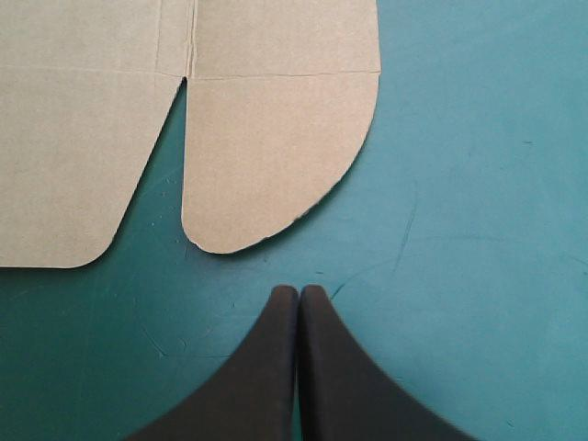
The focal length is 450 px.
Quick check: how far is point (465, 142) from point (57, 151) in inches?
7.7 inches.

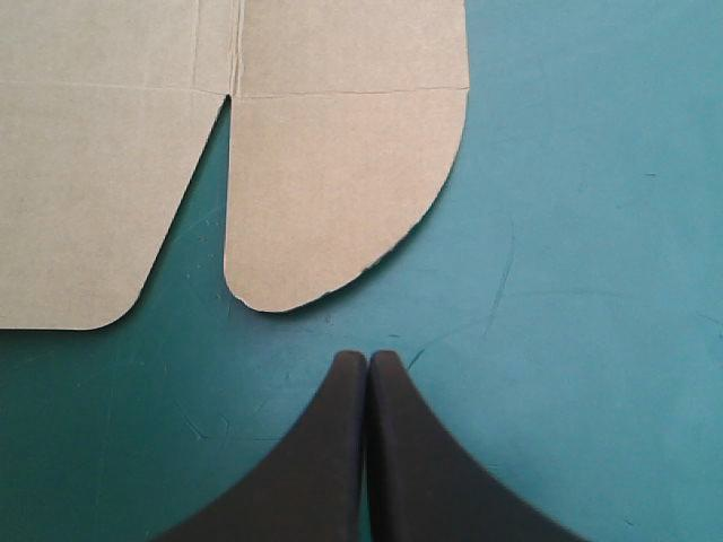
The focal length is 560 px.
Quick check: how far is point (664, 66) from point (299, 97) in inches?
5.7 inches.

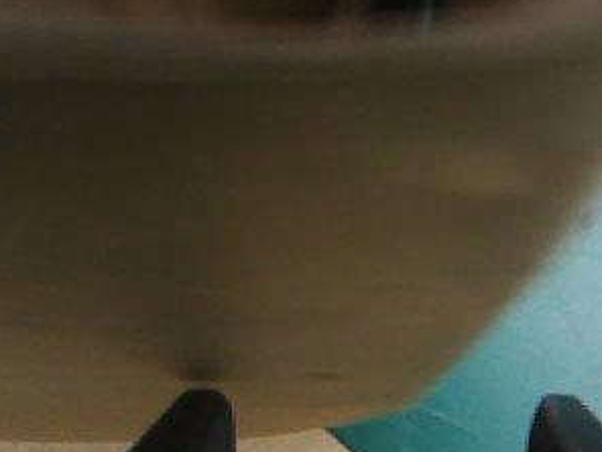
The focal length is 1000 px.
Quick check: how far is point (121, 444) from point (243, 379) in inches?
3.2 inches.

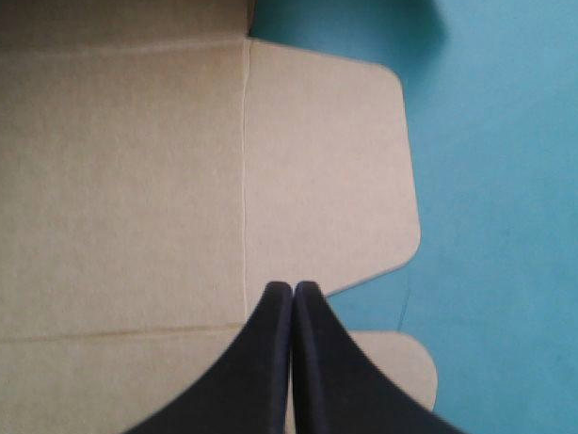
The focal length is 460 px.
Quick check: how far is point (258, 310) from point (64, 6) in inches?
12.5 inches.

